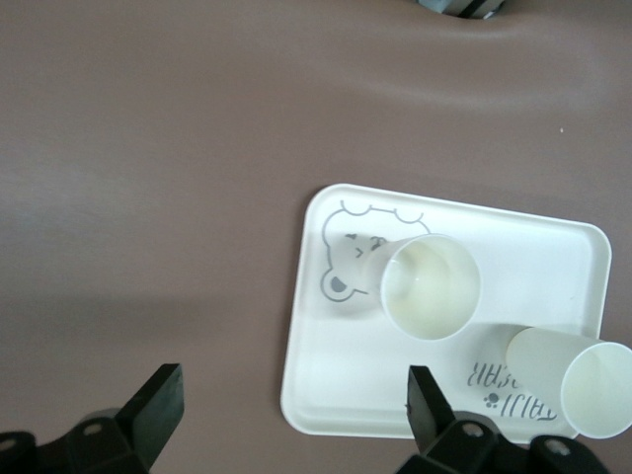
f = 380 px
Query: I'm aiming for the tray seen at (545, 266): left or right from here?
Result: right
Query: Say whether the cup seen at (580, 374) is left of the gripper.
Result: no
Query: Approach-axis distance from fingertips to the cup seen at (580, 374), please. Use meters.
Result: about 0.159 meters
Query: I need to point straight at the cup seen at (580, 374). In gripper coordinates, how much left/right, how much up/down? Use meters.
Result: right 0.236 meters, down 0.067 meters
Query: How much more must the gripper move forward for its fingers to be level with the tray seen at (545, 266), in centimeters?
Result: about 21.3 centimeters
